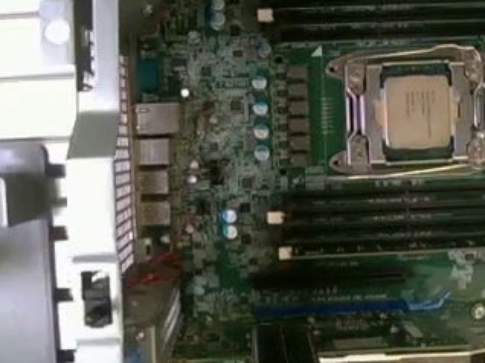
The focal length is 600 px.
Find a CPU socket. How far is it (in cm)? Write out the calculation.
Pixel: (415, 101)
Endpoints: (411, 50), (415, 175)
Span in pixels = sqrt((415 - 411)^2 + (175 - 50)^2) = 125 px
True span ≈ 7.4 cm
Depth = focal length * true span / span in pixels = 600 * 7.4 / 125 = 35.5 cm
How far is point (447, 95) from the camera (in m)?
0.351
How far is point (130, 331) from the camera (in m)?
0.246
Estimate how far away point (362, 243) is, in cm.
35.6
